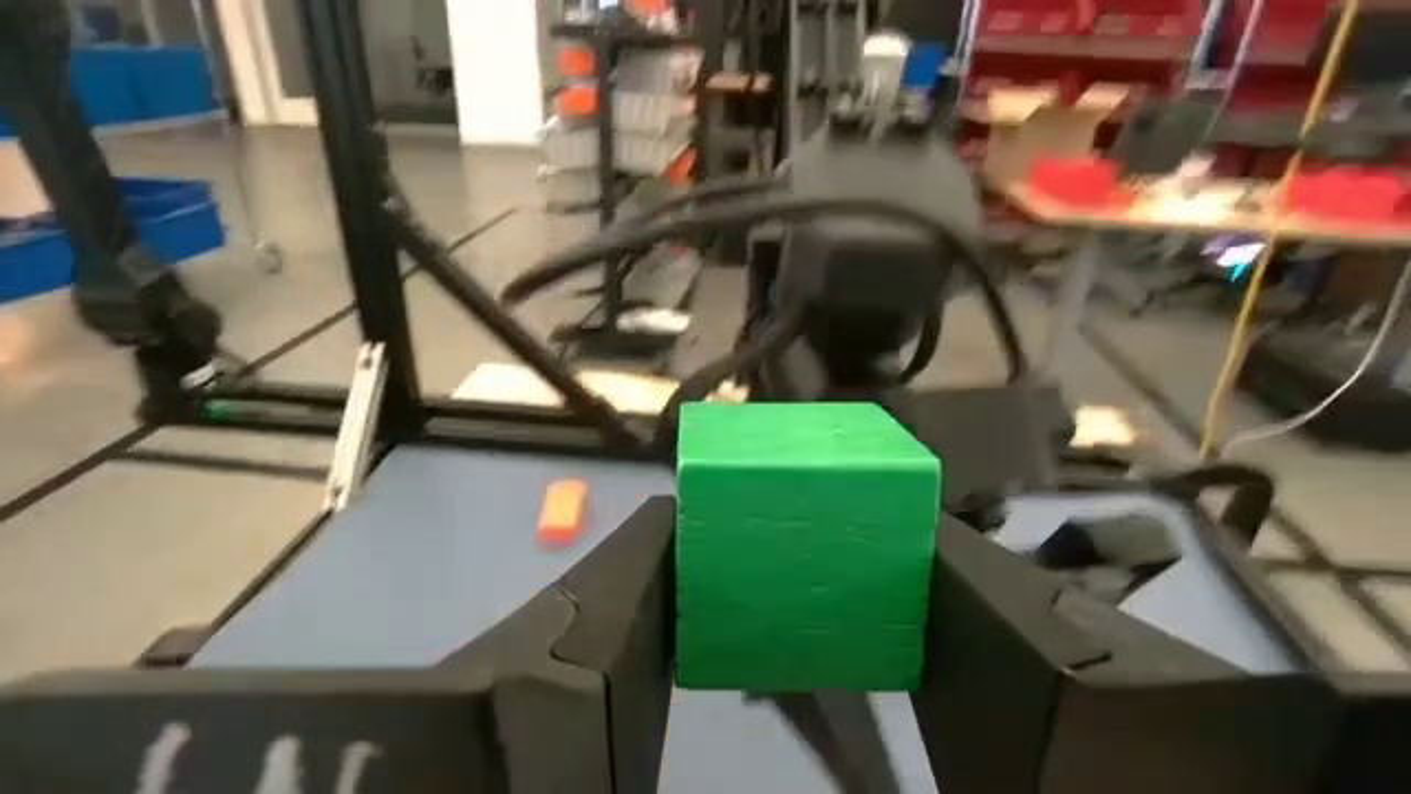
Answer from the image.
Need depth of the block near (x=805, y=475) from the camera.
Approximately 81 mm.
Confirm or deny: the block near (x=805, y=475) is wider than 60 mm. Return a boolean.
False
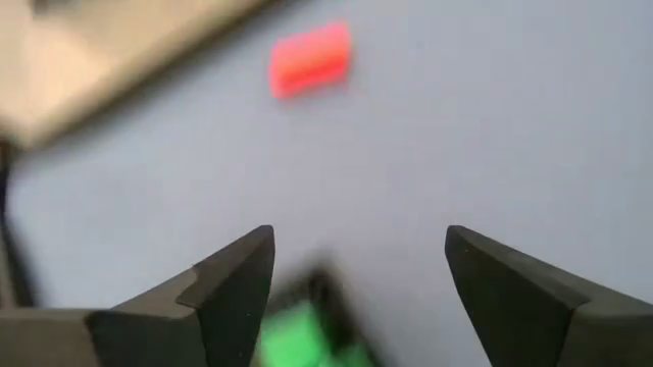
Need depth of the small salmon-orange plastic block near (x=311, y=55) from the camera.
Approximately 273 mm.
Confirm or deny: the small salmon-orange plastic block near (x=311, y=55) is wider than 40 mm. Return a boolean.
True
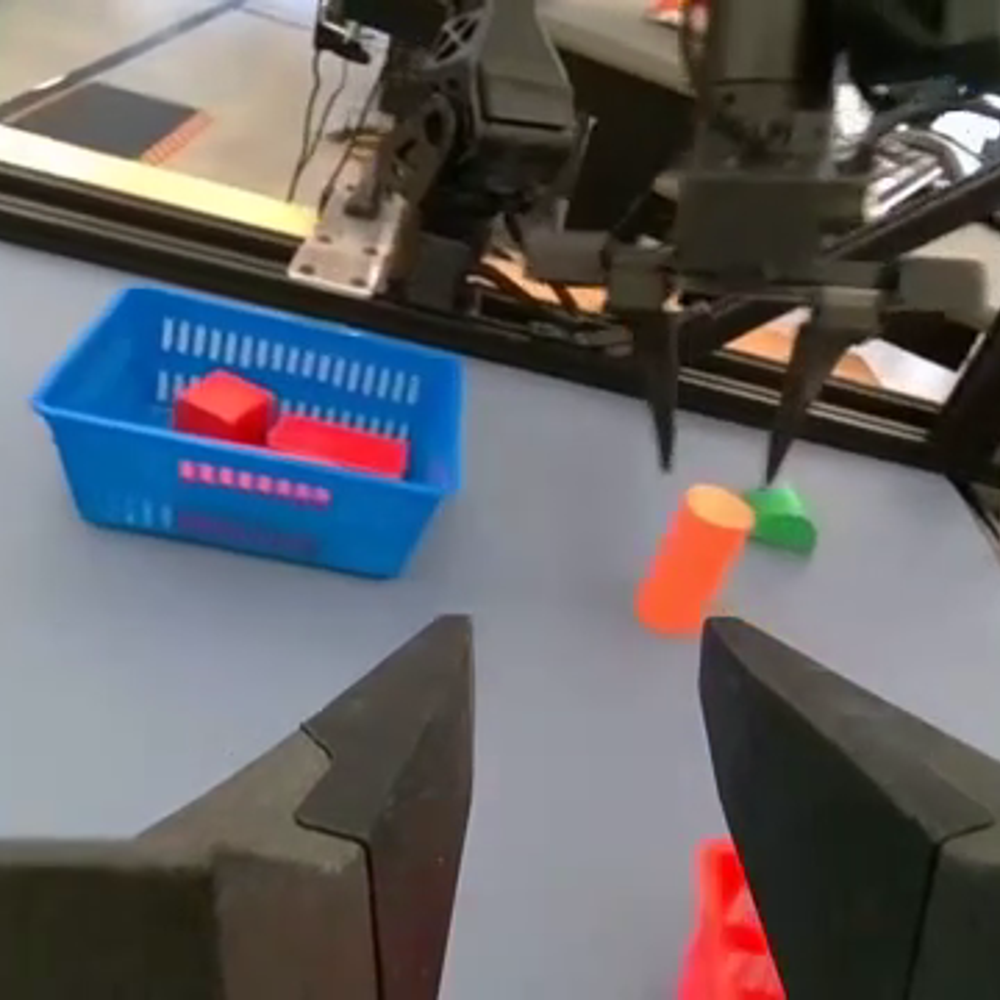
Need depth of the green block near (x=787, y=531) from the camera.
Approximately 471 mm.
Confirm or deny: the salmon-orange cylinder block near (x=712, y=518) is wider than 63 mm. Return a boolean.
False
